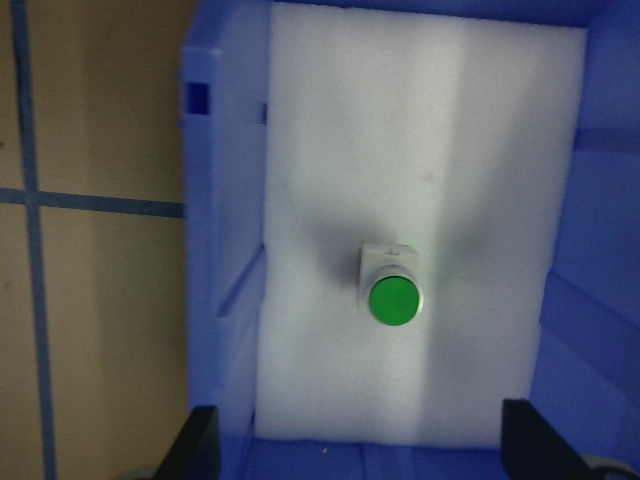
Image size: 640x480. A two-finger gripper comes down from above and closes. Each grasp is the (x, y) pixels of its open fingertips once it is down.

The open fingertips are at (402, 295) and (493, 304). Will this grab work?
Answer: No

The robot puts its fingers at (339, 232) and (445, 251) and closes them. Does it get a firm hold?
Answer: No

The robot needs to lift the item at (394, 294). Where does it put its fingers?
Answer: [[341, 276], [433, 282]]

